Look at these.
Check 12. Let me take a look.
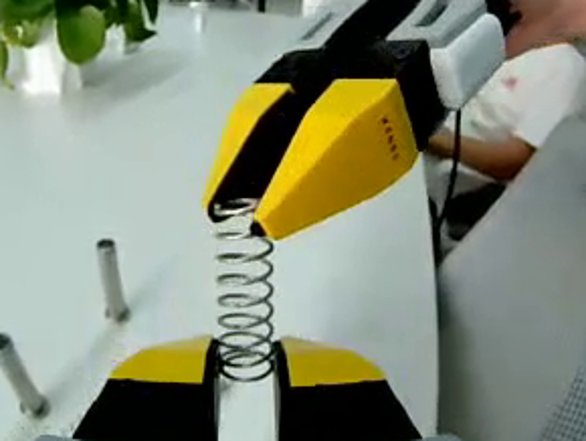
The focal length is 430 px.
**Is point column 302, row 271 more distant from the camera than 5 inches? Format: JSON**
{"estimate": true}

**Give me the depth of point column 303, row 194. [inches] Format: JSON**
{"estimate_in": 4.1}

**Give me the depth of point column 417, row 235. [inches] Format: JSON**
{"estimate_in": 14.8}

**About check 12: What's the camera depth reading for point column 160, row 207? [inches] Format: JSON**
{"estimate_in": 14.5}

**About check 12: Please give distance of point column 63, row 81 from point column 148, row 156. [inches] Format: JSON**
{"estimate_in": 11.3}

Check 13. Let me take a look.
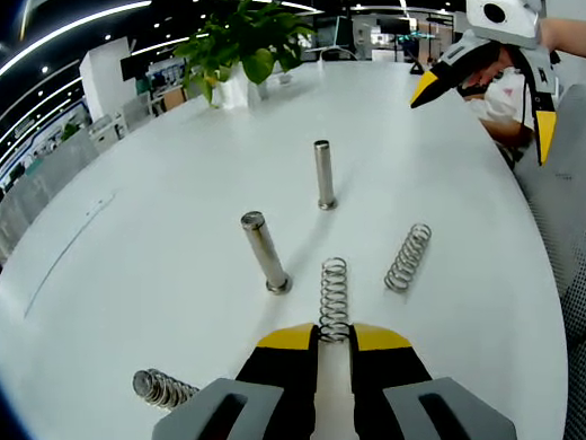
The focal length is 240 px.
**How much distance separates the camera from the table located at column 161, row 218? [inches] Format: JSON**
{"estimate_in": 9.6}

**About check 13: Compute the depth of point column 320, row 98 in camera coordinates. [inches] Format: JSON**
{"estimate_in": 20.4}

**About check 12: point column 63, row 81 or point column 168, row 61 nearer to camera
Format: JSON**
{"estimate": "point column 63, row 81"}

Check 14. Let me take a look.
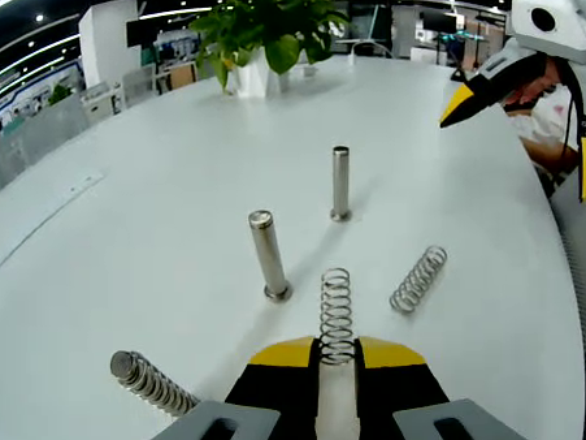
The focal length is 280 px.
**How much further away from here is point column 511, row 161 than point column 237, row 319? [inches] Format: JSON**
{"estimate_in": 5.0}

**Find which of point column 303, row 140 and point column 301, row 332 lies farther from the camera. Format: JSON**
{"estimate": "point column 303, row 140"}

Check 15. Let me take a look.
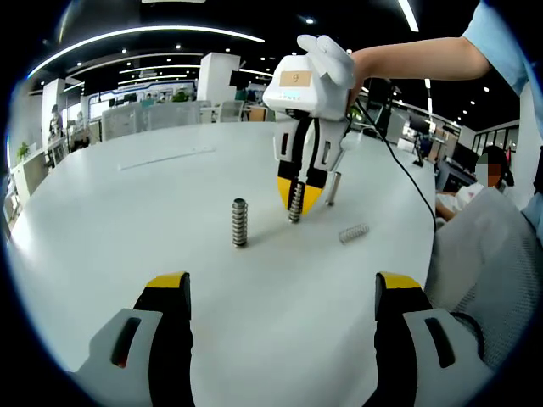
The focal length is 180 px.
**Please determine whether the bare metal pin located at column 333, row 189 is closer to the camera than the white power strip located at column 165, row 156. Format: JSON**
{"estimate": true}

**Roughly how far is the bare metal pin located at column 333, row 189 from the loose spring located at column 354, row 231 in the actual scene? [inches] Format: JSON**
{"estimate_in": 3.4}

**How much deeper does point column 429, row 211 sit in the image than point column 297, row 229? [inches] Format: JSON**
{"estimate_in": 4.0}

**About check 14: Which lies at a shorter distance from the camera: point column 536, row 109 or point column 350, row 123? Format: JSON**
{"estimate": "point column 350, row 123"}

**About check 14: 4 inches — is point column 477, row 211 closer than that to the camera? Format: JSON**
{"estimate": false}

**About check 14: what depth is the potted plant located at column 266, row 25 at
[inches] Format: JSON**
{"estimate_in": 18.0}

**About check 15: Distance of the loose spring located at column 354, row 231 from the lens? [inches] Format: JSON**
{"estimate_in": 9.0}

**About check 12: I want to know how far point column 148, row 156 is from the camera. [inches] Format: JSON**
{"estimate_in": 17.6}

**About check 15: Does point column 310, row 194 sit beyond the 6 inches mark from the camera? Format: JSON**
{"estimate": true}

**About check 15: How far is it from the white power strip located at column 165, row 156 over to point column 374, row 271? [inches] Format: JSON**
{"estimate_in": 21.1}

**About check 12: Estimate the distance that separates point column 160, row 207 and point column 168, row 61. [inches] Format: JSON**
{"estimate_in": 21.8}

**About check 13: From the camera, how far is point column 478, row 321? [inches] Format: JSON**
{"estimate_in": 4.0}

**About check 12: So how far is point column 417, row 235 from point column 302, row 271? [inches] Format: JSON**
{"estimate_in": 4.7}

